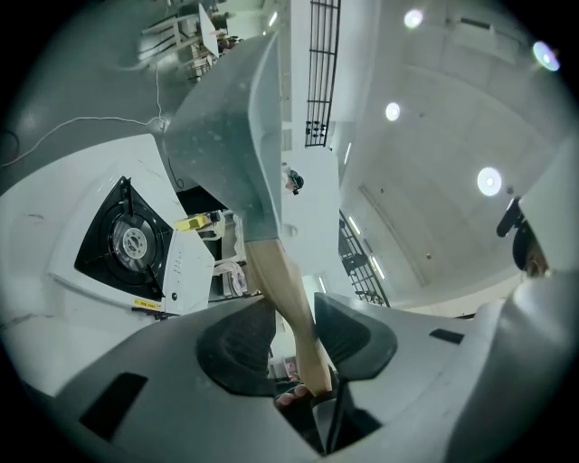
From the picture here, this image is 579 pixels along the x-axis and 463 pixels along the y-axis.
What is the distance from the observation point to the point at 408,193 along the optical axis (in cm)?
404.0

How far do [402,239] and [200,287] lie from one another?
6.471 meters

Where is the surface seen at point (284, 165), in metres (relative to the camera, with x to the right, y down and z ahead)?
(-0.191, -1.623, 3.243)

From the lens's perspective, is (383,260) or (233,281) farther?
(383,260)

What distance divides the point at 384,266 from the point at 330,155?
569.0 cm

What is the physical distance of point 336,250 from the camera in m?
2.416

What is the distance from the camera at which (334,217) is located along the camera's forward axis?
274.4 centimetres

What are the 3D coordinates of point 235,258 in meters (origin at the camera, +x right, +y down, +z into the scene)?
(-0.789, 0.402, 1.811)

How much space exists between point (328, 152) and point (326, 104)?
5.090 ft

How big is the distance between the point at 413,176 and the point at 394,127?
186.5 centimetres

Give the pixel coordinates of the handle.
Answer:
(289,294)

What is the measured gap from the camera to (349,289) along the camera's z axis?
3450 millimetres

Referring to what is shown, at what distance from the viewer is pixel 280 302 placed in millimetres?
103

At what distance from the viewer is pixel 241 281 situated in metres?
1.774

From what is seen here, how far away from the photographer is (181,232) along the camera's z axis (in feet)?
1.248

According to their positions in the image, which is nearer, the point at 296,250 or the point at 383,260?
the point at 296,250

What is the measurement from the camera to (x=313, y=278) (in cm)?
461.2

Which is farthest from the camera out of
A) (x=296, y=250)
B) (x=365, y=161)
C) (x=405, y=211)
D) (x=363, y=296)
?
(x=365, y=161)

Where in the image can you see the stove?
(127, 239)
